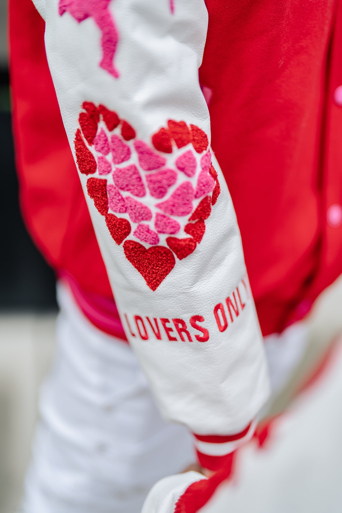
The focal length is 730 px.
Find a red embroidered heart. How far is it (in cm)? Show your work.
Location: (150, 261)
Opposite edges: (123, 243), (167, 274)
Span in the image = √((167 − 123)² + (274 − 243)²) = 54 px
Physical span ≈ 4.8 cm
Distance from the camera = focal length × physical span ÷ span in the image = 730 × 4.8 ÷ 54 = 64.9 cm
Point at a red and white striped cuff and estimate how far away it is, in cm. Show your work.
Location: (220, 447)
Opposite edges: (198, 458), (255, 430)
Span in the image = √((255 − 198)² + (458 − 430)²) = 64 px
Physical span ≈ 6.5 cm
Distance from the camera = focal length × physical span ÷ span in the image = 730 × 6.5 ÷ 64 = 74.1 cm
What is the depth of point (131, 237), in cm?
64.7
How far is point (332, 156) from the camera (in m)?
0.827
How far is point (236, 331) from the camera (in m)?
0.700
